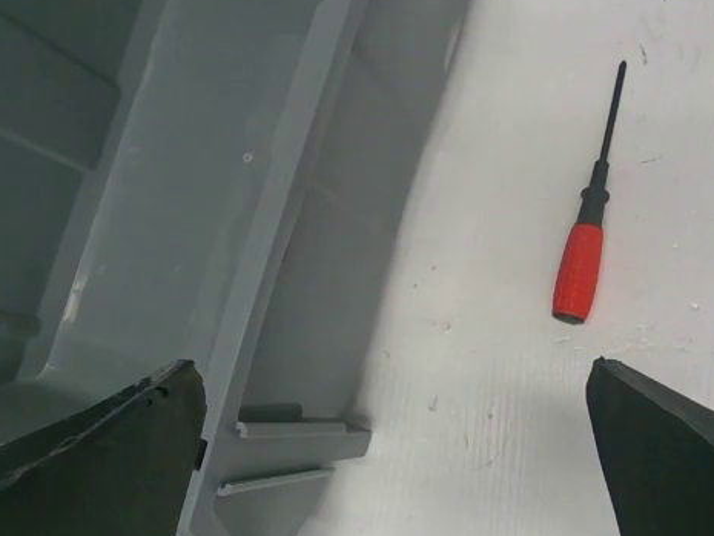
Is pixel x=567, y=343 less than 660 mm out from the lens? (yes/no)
Yes

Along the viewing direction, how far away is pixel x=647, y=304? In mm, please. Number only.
368

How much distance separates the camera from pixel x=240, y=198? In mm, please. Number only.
488

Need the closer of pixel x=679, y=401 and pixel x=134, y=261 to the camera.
pixel x=679, y=401

